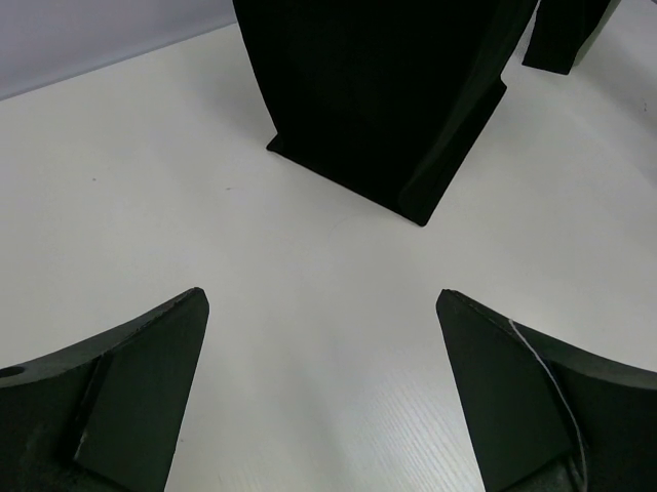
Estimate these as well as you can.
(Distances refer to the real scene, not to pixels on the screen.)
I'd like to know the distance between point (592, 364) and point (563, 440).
around 0.017 m

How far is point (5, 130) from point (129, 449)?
around 0.578 m

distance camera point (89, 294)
around 0.400 m

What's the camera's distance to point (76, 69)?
around 0.553 m

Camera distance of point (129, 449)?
around 0.091 m

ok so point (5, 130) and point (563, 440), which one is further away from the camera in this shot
point (5, 130)

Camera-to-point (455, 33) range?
around 0.243 m

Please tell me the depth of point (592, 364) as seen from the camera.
around 0.079 m

